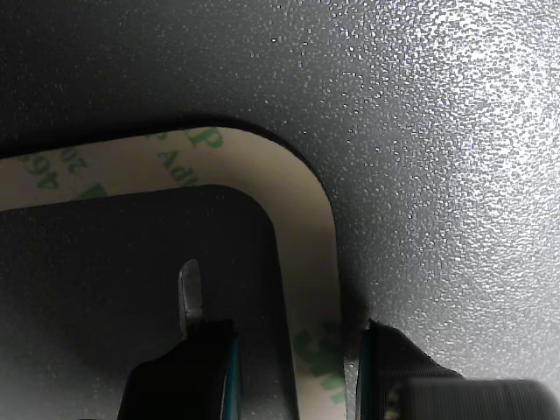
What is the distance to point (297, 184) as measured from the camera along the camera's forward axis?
112mm

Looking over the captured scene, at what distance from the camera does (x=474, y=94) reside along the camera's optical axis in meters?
0.108

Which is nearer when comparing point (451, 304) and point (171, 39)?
point (171, 39)

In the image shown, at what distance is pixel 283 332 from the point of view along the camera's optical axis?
0.129m

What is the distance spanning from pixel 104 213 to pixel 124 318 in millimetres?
25

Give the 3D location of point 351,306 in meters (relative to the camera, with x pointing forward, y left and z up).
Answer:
(0.128, -0.013, -0.018)

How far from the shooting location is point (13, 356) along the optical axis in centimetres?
13.2

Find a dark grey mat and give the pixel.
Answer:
(437, 131)

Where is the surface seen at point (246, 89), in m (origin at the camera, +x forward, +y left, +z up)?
(0.107, 0.008, 0.024)

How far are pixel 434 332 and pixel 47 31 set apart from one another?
105mm

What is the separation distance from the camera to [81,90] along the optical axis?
10.5 centimetres

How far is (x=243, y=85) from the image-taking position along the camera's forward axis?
10.6 centimetres

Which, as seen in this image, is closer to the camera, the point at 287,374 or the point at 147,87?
the point at 147,87

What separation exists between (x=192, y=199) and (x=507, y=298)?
0.241ft

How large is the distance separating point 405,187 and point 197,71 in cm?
4.6

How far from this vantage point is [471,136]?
0.368 feet

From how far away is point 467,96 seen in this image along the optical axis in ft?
0.356
